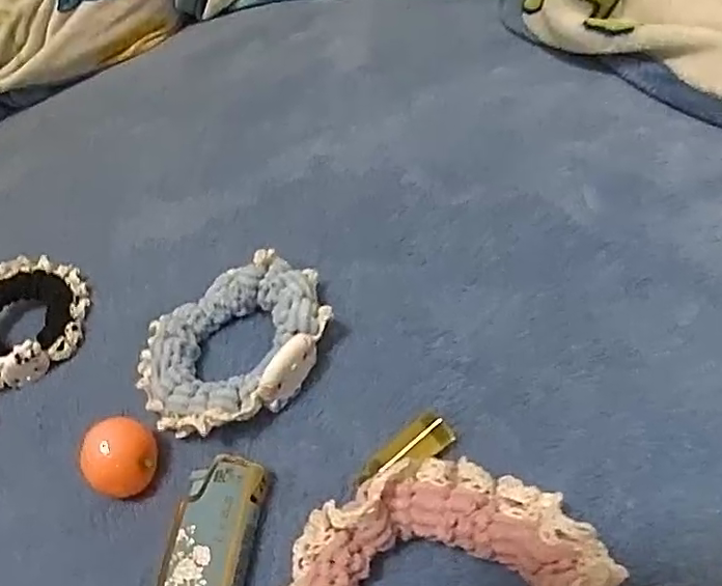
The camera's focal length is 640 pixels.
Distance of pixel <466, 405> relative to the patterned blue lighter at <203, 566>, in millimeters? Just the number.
80
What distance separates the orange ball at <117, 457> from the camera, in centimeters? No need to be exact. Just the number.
17
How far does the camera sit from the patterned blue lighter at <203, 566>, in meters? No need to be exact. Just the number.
0.14
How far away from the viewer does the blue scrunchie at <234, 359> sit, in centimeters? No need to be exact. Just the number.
20
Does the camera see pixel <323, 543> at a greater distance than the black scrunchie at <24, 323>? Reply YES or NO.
NO
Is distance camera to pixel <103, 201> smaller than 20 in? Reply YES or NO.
YES
